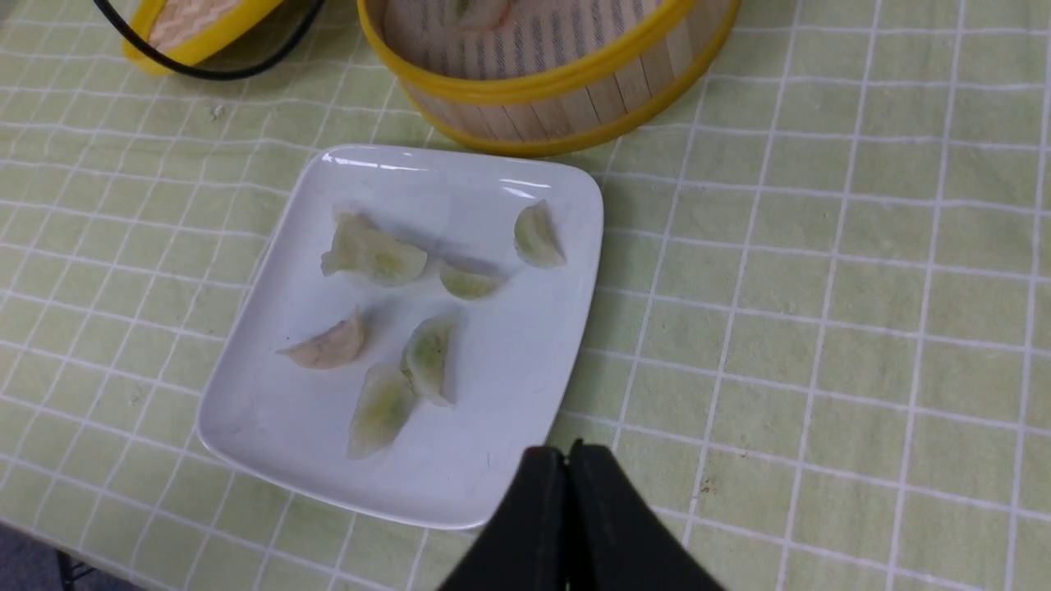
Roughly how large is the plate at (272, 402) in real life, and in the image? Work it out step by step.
Real size: about 23.8 cm
Opposite edges: (346, 508), (464, 154)
Apparent size = sqrt((464 - 346)^2 + (508 - 154)^2) = 373 px
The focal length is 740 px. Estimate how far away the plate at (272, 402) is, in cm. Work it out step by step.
Distance from the camera = focal length * real size / apparent size = 740 * 23.8 / 373 = 47.2 cm
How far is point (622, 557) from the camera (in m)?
0.082
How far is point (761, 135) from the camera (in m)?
0.452
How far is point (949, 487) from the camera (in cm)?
34.6
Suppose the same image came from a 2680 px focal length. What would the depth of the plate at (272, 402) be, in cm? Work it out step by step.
Distance from the camera = focal length * real size / apparent size = 2680 * 23.8 / 373 = 171.0 cm
